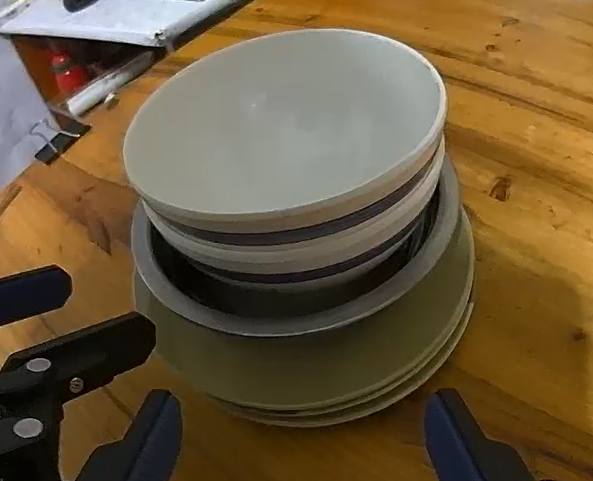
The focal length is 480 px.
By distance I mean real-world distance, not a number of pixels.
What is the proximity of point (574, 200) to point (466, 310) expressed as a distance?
0.361 ft

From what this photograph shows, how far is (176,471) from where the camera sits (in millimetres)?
181

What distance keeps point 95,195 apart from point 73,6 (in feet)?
1.800

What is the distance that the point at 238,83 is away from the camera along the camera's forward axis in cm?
18.9

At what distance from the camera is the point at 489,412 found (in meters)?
0.173

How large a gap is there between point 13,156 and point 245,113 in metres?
1.149

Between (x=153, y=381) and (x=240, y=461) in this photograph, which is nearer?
(x=240, y=461)

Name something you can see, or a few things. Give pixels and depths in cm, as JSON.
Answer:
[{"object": "grey bowl", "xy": [286, 127], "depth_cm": 18.1}]

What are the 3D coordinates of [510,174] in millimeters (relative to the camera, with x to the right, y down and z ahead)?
(122, -39, 254)

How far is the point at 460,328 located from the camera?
18.2cm

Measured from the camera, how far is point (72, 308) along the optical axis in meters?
0.251

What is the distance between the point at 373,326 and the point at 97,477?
0.113m

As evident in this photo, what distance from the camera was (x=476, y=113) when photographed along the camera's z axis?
0.965 ft

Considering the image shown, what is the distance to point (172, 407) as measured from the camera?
0.357ft

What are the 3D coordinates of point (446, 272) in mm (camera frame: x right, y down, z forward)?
(59, 12, 180)

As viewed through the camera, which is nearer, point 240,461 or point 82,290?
point 240,461

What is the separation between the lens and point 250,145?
17.7cm

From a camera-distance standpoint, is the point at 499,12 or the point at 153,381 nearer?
the point at 153,381
